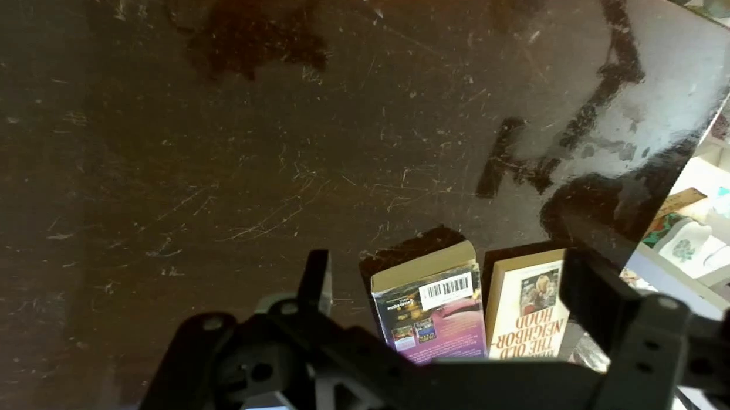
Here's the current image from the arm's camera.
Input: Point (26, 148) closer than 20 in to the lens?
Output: yes
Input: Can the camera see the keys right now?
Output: no
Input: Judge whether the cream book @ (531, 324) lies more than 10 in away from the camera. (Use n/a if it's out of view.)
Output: yes
